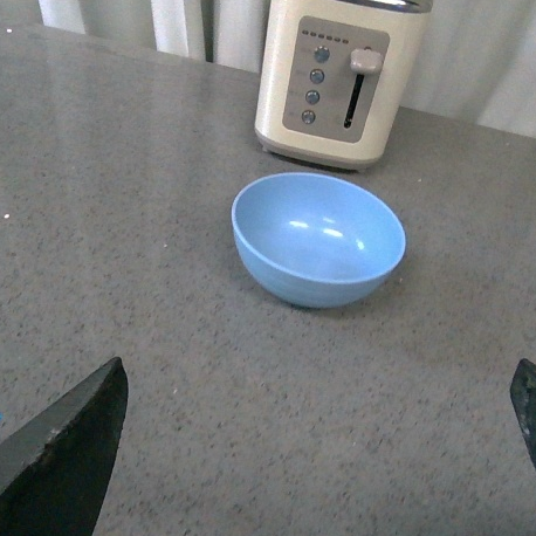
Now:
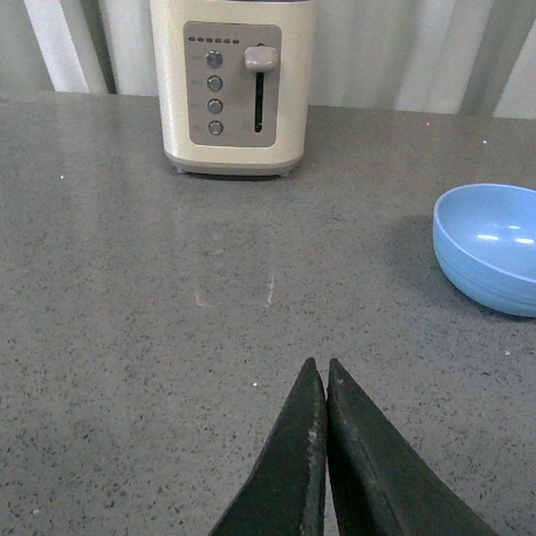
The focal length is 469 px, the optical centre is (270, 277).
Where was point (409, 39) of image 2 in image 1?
[508, 56]
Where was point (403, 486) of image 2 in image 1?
on the gripper
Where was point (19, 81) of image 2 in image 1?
[127, 35]
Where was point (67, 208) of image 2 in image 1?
[160, 167]
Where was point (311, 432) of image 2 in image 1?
on the gripper
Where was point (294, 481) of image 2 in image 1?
on the gripper
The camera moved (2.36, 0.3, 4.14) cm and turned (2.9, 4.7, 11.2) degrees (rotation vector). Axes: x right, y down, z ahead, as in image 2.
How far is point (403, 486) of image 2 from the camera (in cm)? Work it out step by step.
Match in image 1: it moves with the camera, so can't triangulate
Depth by eye ~ 6.5 cm
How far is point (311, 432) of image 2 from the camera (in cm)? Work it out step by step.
Match in image 1: it moves with the camera, so can't triangulate
Depth by eye ~ 7.5 cm
